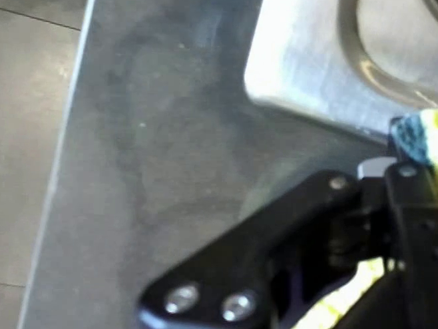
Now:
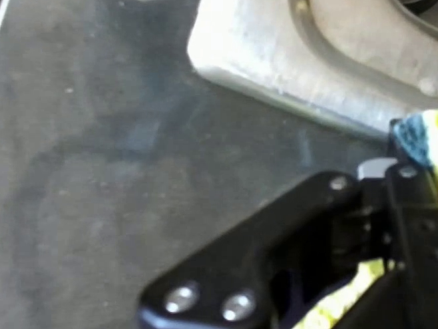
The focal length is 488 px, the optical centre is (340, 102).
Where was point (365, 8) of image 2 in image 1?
[415, 32]
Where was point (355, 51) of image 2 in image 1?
[404, 73]
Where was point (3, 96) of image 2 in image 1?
[88, 133]
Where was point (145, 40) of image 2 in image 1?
[204, 76]
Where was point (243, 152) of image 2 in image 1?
[299, 169]
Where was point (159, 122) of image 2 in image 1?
[222, 148]
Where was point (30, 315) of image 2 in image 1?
[129, 302]
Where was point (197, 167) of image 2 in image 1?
[257, 184]
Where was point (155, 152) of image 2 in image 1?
[220, 174]
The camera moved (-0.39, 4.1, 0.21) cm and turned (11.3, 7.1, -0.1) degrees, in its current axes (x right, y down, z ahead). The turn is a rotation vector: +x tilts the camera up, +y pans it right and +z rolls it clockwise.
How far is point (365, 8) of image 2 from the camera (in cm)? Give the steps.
Match in image 1: (415, 32)
Lens distortion: small
With the camera's turn undone = (415, 32) rotated by (-11.3, -7.1, 0.1) degrees = (353, 129)
Shift in y = 129 - 8 = 121 px
Pixels from centre = 129 - 102 = 27 px
Depth = (focal length × move down - pixels from centre × move ahead) / shift = (488 × 4.1 - 27 × 0.21) / 121 = (2000.8 - 5.67) / 121 = 1995.13 / 121 = 16.5 cm
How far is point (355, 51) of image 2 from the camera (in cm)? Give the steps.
Match in image 1: (404, 73)
Lens distortion: small
With the camera's turn undone = (404, 73) rotated by (-11.3, -7.1, 0.1) degrees = (343, 170)
Shift in y = 170 - 51 = 119 px
Pixels from centre = 170 - 102 = 68 px
Depth = (focal length × move down - pixels from centre × move ahead) / shift = (488 × 4.1 - 68 × 0.21) / 119 = (2000.8 - 14.28) / 119 = 1986.52 / 119 = 16.7 cm
